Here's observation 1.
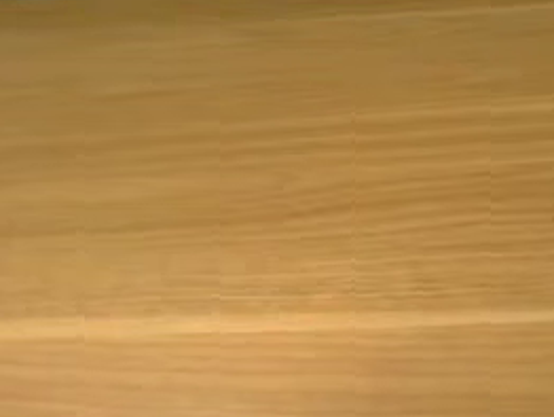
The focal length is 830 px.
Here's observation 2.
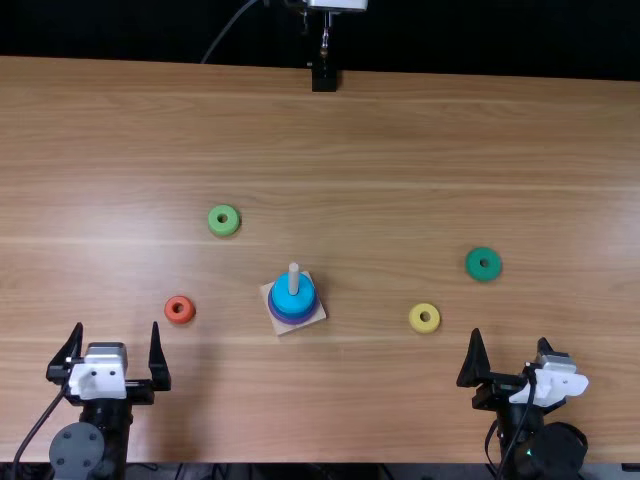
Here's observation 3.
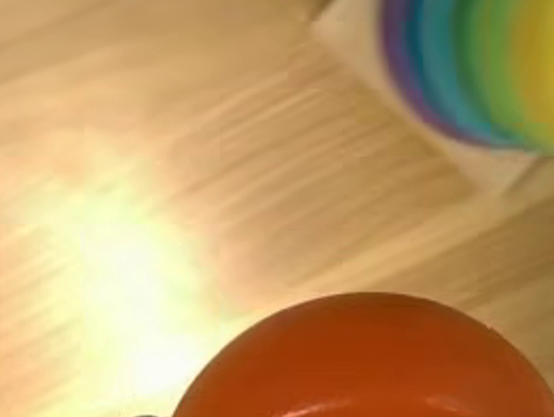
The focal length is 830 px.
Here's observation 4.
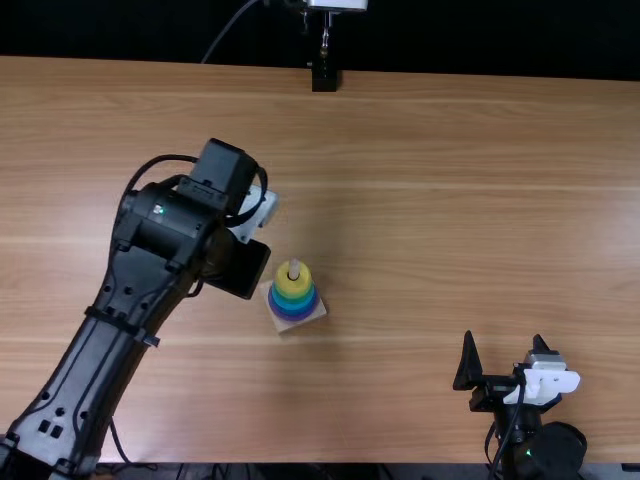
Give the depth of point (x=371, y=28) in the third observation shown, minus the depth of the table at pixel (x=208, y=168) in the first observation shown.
-16.3 cm.
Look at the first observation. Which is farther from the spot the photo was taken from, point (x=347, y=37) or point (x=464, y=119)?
Point (x=347, y=37).
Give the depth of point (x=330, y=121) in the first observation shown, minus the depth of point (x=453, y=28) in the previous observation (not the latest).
25.3 cm.
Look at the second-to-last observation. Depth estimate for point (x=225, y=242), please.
29.4 cm.
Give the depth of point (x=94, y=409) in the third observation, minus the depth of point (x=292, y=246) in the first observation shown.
-4.9 cm.
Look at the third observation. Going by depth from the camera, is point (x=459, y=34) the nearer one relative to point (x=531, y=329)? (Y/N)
Y.
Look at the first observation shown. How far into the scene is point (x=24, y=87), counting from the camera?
51.6 cm.
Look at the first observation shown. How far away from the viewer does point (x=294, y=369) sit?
30.2 cm.
